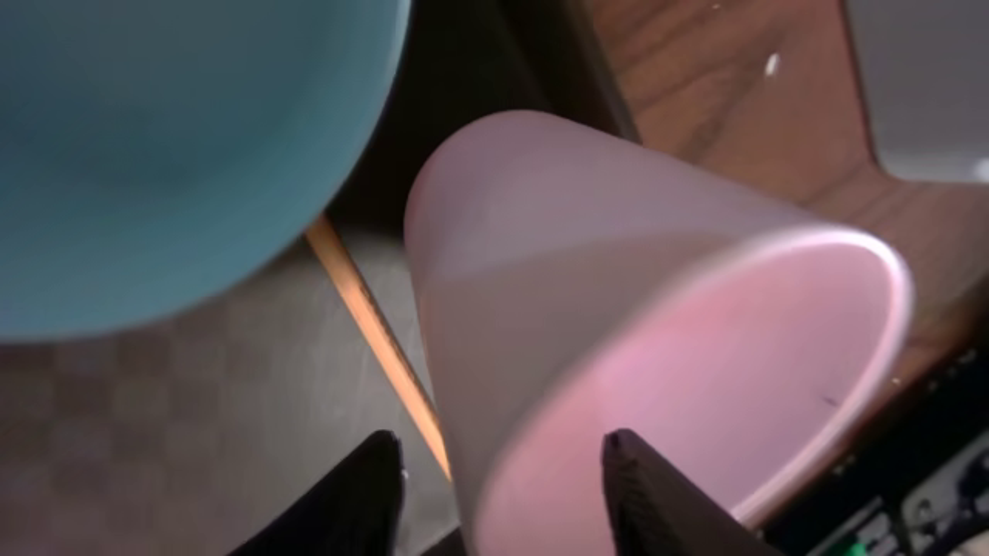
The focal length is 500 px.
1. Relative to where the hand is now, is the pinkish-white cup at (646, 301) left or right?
To center on the pinkish-white cup at (646, 301), the arm must translate right.
